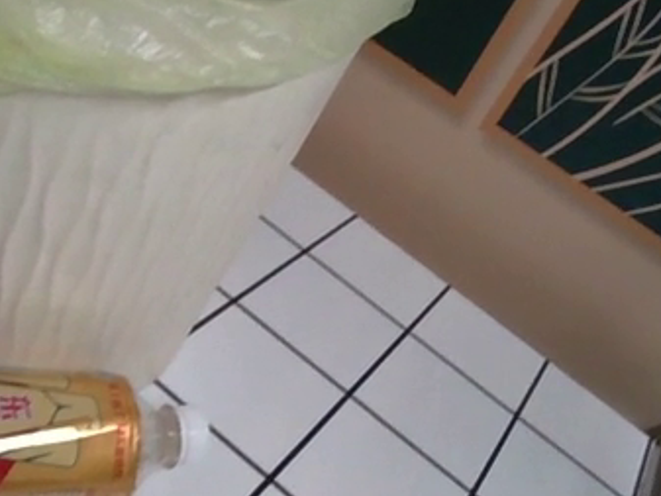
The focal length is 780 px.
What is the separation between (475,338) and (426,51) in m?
0.246

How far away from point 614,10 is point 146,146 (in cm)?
45.0

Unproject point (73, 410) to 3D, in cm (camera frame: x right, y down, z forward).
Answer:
(-11.0, 7.0, 32.1)

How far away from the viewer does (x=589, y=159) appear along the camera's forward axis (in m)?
0.650

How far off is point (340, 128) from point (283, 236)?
0.169 m

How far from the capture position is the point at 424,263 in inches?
29.31

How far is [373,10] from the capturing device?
283 millimetres

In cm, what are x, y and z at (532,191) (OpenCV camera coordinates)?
(16.9, -4.7, 67.8)

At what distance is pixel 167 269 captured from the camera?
34.2 cm

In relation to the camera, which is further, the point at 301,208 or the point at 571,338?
the point at 571,338

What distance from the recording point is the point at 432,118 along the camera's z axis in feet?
2.286

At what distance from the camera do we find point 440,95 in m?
0.688

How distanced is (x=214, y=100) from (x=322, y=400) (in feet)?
0.856

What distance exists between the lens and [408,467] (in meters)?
0.479

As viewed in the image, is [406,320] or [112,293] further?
[406,320]

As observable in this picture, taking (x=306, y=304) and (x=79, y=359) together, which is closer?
(x=79, y=359)

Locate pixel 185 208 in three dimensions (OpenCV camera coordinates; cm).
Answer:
(-5.9, -1.6, 31.5)

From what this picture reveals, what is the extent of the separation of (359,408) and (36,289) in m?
0.249

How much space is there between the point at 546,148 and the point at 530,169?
0.022 m

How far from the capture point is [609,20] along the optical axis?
2.010 ft

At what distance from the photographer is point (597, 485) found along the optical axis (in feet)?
1.806

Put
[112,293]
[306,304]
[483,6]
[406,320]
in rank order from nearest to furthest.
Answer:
1. [112,293]
2. [306,304]
3. [406,320]
4. [483,6]

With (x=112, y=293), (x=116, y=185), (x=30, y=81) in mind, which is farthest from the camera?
(x=112, y=293)
